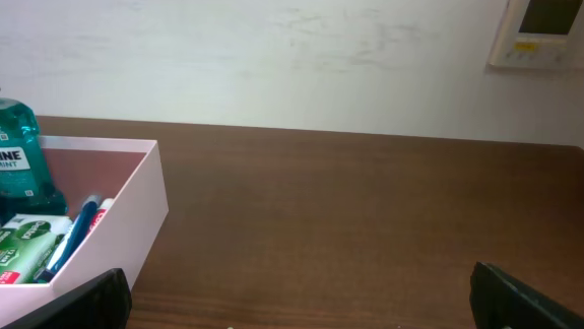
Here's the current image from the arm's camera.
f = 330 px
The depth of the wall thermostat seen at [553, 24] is 51.6 centimeters.
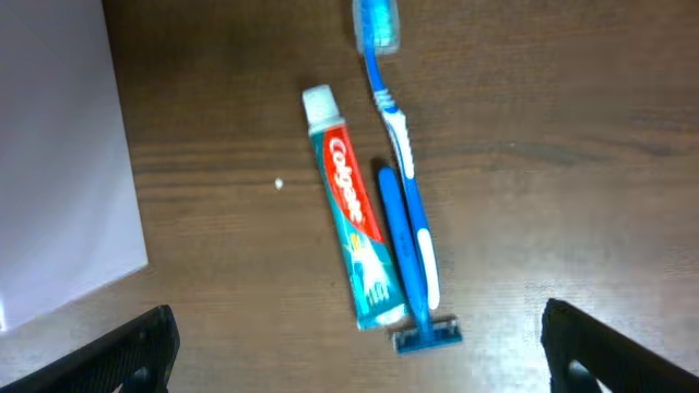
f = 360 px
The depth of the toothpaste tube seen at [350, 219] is 20.1 centimeters.
